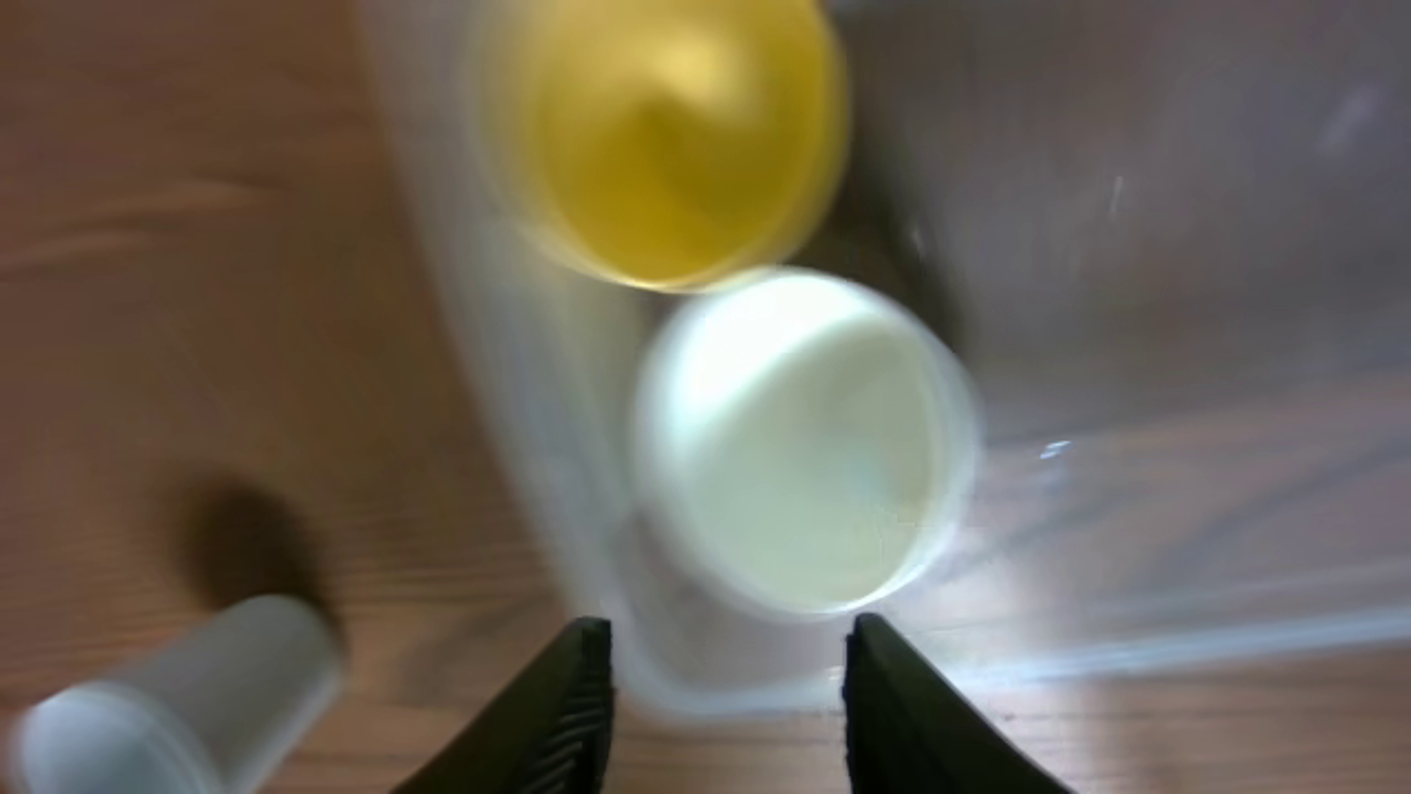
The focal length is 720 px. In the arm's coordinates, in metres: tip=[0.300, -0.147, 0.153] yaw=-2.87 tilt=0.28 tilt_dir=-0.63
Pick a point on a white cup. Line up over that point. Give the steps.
White cup: at (810, 422)
Going straight down, the gripper lands at: (764, 464)
Offset right in the image ≈ 0.010 m
Offset up in the image ≈ 0.011 m
Image right, in the arm's axes = (cos(yaw), sin(yaw)) = (cos(-2.87), sin(-2.87)) = (-0.963, -0.268)
Image up, in the arm's axes = (-sin(yaw), cos(yaw)) = (0.268, -0.963)
Move = offset right × image right + offset up × image up = 0.010 × (-0.963, -0.268) + 0.011 × (0.268, -0.963) = (-0.007, -0.013) m
Target = tip + move = (0.300, -0.147) + (-0.007, -0.013) = (0.293, -0.160) m
Distance to move = √((-0.007)² + (-0.013)²) = 0.015 m
Lined up to begin with (within 0.02 m)? 0.015 < 0.02, so yes
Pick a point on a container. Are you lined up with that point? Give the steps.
Container: at (1169, 312)
Going straight down, the gripper lands at: (764, 464)
Offset right in the image ≈ 0.119 m
Offset up in the image ≈ 0.030 m
Image right, in the arm's axes = (cos(yaw), sin(yaw)) = (cos(-2.87), sin(-2.87)) = (-0.963, -0.268)
Image up, in the arm's axes = (-sin(yaw), cos(yaw)) = (0.268, -0.963)
Move = offset right × image right + offset up × image up = 0.119 × (-0.963, -0.268) + 0.030 × (0.268, -0.963) = (-0.107, -0.061) m
Target = tip + move = (0.300, -0.147) + (-0.107, -0.061) = (0.193, -0.208) m
Distance to move = √((-0.107)² + (-0.061)²) = 0.123 m
Lined up (within 0.02 m)? 0.123 ≥ 0.02, so no
